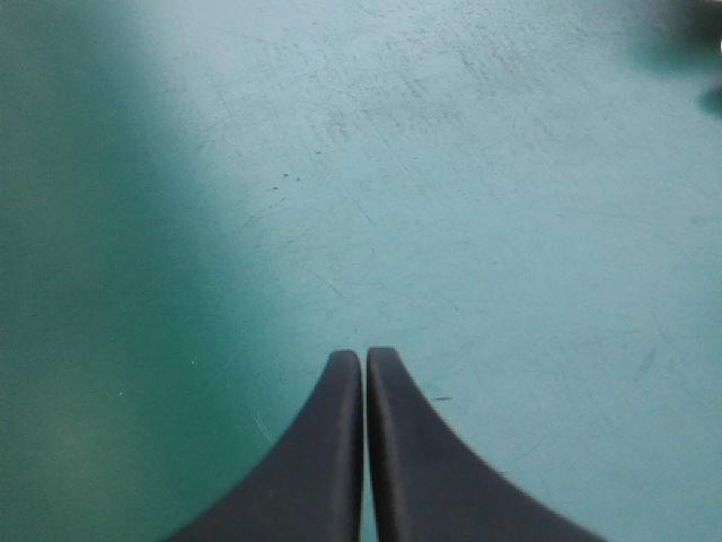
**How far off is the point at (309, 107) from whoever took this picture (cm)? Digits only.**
43.4

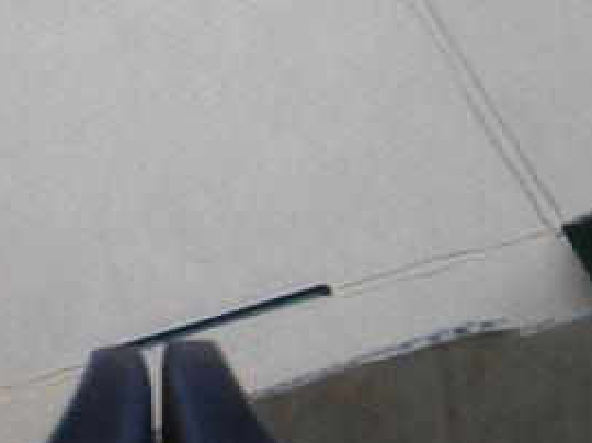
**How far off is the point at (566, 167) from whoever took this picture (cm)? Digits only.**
29.5

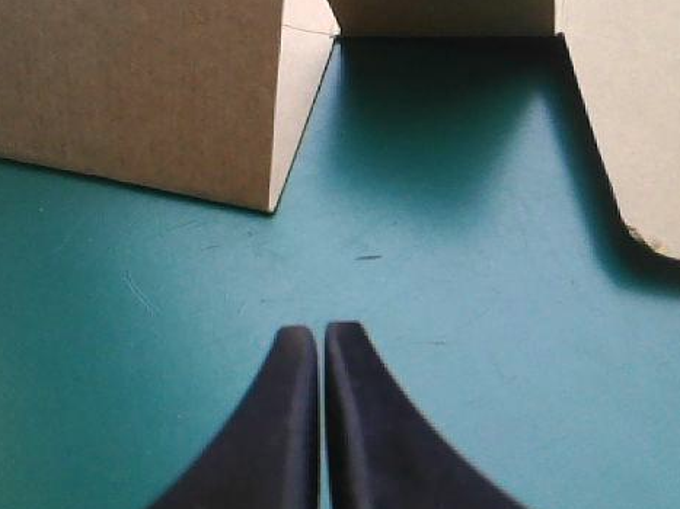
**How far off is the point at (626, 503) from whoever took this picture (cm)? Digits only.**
23.3

